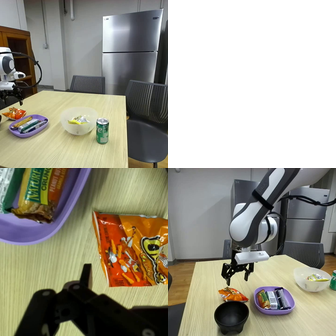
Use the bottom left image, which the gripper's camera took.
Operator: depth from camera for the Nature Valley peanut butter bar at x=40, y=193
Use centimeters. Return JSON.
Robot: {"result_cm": 19}
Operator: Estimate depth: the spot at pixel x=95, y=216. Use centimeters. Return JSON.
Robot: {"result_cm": 22}
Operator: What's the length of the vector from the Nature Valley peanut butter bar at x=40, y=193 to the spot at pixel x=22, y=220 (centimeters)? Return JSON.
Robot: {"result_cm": 7}
